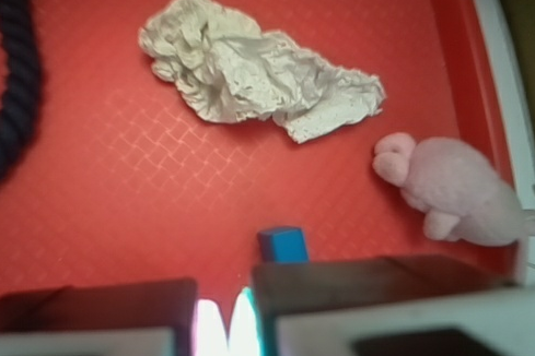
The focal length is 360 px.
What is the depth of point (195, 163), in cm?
18.0
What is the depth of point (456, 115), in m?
0.201
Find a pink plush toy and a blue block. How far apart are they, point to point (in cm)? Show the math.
Pink plush toy: at (446, 179), depth ≈ 16.0 cm
Blue block: at (283, 245), depth ≈ 15.7 cm
Offset in the image plane ≈ 8.0 cm
Depth offset = 16.0 − 15.7 = 0.3 cm
Distance = √(offset in the image plane² + depth offset²) = √(8.0² + 0.3²) = 8.0 cm
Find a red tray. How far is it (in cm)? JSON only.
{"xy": [128, 190], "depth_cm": 17.4}
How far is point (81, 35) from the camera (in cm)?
18.1
